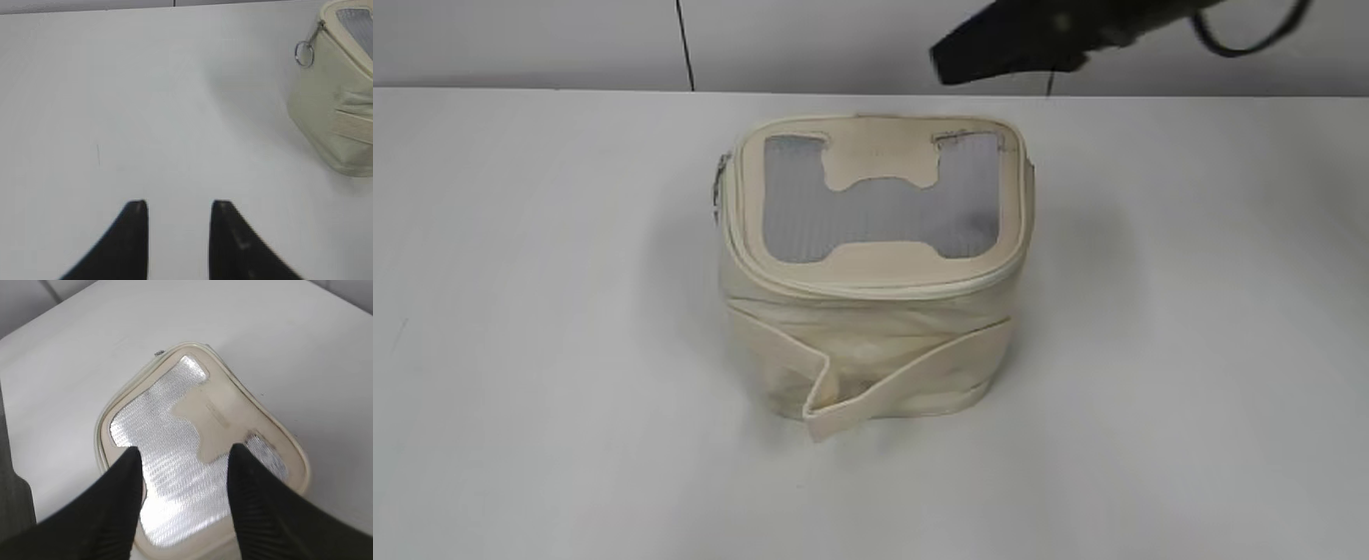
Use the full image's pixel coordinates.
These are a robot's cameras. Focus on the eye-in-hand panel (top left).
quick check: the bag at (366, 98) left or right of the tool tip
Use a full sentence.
To grasp the bag at (366, 98), the jaws have to slide right.

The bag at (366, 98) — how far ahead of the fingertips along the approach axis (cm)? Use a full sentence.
The approach depth from the fingertips to the bag at (366, 98) is about 24.8 cm.

